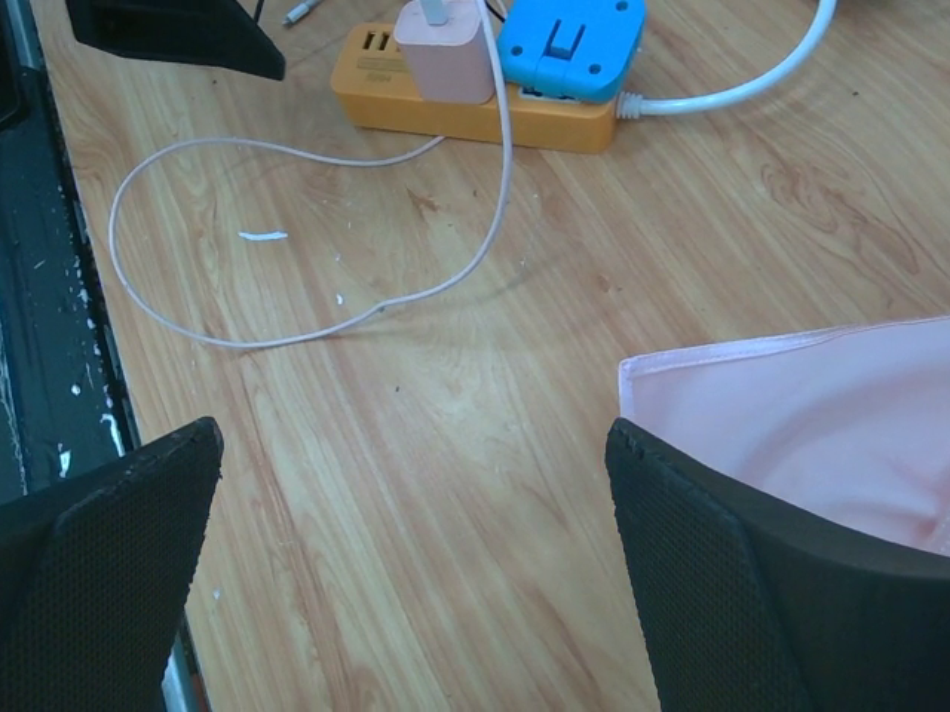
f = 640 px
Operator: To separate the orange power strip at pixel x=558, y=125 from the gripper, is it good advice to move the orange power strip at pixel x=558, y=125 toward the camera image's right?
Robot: Yes.
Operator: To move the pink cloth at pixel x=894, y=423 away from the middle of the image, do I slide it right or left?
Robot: Right.
